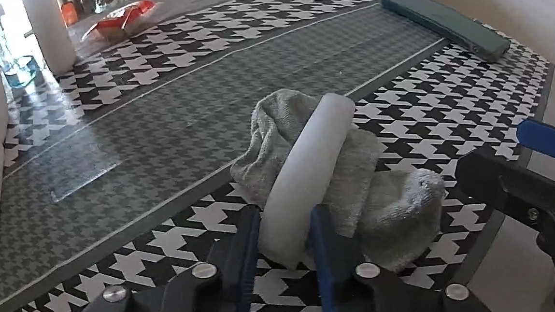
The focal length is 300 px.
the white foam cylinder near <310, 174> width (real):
0.9 inches
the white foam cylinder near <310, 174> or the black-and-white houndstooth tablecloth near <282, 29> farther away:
The black-and-white houndstooth tablecloth
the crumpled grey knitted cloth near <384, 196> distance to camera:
5.1 inches
